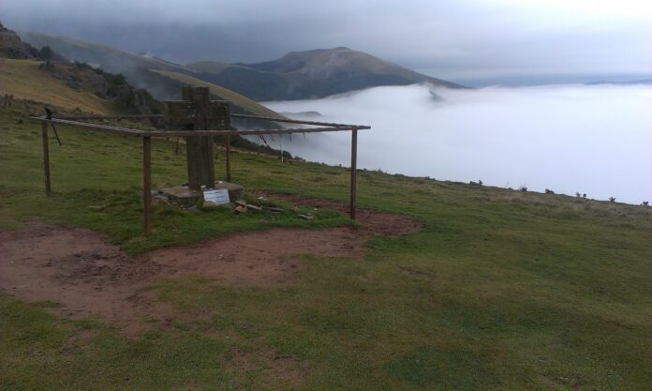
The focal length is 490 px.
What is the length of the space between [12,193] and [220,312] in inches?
387

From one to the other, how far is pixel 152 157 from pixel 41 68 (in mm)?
37146

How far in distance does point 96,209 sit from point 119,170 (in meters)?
7.17

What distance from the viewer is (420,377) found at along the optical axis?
5.51 m

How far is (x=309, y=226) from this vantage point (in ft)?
38.6

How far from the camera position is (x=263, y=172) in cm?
2344

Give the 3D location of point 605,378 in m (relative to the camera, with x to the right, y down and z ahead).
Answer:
(3.33, 2.18, 5.81)

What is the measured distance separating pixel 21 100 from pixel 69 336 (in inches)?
1176

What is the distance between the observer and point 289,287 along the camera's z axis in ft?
25.9

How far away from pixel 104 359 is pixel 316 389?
8.05 feet

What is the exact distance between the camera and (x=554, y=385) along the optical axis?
219 inches

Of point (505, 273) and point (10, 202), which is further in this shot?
point (10, 202)

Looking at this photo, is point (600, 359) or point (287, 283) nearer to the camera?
point (600, 359)

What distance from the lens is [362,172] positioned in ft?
111

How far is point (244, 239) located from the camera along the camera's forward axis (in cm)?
1033

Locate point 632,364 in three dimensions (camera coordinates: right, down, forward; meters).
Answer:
(3.90, 2.14, 6.20)

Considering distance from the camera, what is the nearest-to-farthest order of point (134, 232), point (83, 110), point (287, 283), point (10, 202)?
point (287, 283), point (134, 232), point (10, 202), point (83, 110)

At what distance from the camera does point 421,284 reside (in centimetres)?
840

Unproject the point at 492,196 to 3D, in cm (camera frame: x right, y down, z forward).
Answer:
(841, 5, 2467)

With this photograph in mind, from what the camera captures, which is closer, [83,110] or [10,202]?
[10,202]

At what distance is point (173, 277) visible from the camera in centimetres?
816

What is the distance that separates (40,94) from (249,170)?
2470cm

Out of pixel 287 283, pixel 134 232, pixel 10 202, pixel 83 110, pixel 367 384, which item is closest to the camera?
pixel 367 384
